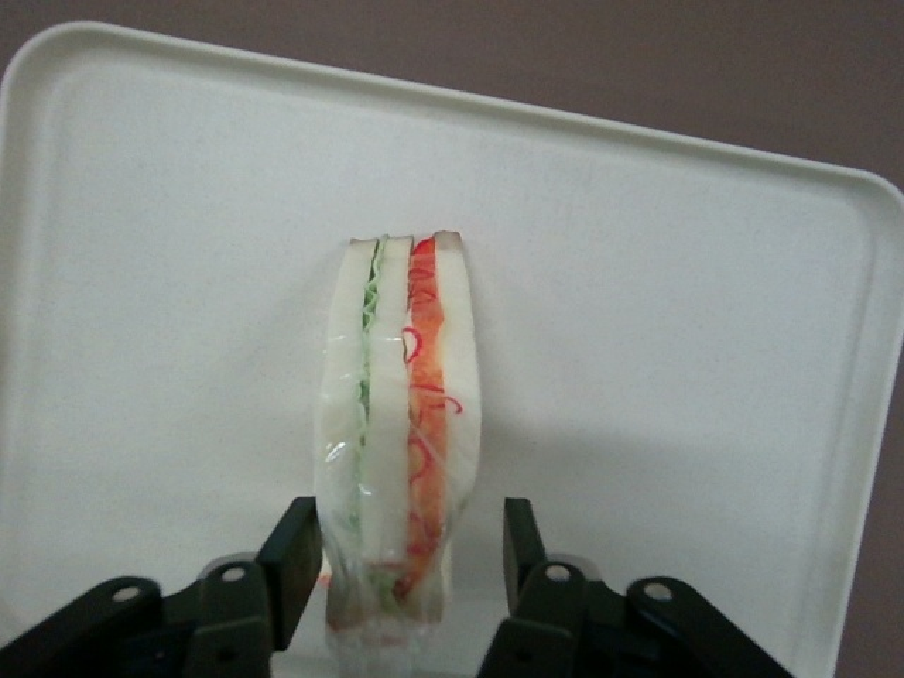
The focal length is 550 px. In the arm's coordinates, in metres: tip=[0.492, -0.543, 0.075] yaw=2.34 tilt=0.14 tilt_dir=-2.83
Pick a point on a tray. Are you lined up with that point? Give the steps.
Tray: at (688, 310)
Going straight down, the gripper lands at: (415, 521)
Error right in the image ≈ 0.120 m
Error up in the image ≈ 0.063 m
Image right, in the arm's axes = (cos(yaw), sin(yaw)) = (cos(2.34), sin(2.34)) = (-0.696, 0.718)
Image up, in the arm's axes = (-sin(yaw), cos(yaw)) = (-0.718, -0.696)
Move = error right × image right + error up × image up = 0.120 × (-0.696, 0.718) + 0.063 × (-0.718, -0.696) = (-0.129, 0.042) m
New position = tip + move = (0.492, -0.543) + (-0.129, 0.042) = (0.363, -0.501) m
Length of the move = √((-0.129)² + 0.042²) = 0.136 m
Lined up (within 0.02 m)? 0.136 ≥ 0.02, so no
